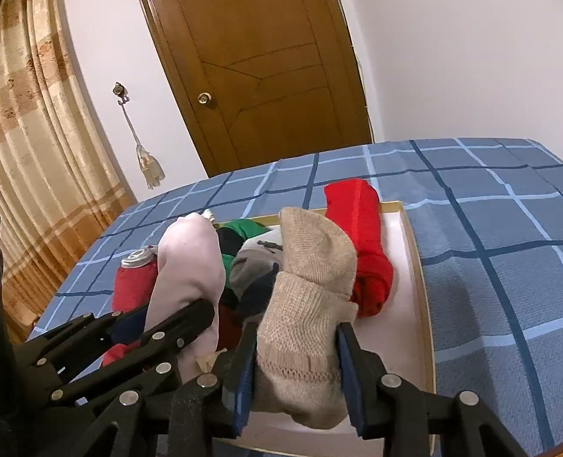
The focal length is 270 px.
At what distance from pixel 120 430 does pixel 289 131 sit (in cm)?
117.0

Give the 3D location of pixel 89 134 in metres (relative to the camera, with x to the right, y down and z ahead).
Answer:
(-0.857, -0.451, 0.911)

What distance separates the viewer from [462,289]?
0.171 meters

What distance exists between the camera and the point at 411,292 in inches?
7.38

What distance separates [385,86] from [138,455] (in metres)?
1.158

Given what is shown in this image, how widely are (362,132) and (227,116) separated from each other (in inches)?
23.10

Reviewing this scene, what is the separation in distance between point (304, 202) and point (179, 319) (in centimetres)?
25.4

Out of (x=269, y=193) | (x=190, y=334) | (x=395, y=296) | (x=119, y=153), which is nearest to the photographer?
(x=190, y=334)

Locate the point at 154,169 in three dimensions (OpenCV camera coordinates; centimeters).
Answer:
(-59.1, -28.6, 112.6)

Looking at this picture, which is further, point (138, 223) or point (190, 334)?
point (138, 223)

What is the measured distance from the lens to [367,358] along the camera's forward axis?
0.078 m

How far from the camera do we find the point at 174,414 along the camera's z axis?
2.10 inches

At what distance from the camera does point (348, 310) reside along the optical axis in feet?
0.339

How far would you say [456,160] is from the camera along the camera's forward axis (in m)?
0.346

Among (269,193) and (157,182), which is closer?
(269,193)

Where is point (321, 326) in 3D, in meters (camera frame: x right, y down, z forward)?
(0.014, 0.035, 0.090)

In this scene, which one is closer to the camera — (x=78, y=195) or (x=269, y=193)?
(x=269, y=193)

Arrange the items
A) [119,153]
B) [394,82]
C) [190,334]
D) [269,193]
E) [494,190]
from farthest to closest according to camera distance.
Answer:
1. [119,153]
2. [394,82]
3. [269,193]
4. [494,190]
5. [190,334]

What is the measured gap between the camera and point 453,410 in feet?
0.171

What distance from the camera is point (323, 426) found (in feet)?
0.270

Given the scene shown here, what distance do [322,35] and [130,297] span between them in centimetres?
113.3

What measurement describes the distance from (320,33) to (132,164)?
1.003 meters

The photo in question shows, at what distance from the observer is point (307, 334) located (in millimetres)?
86
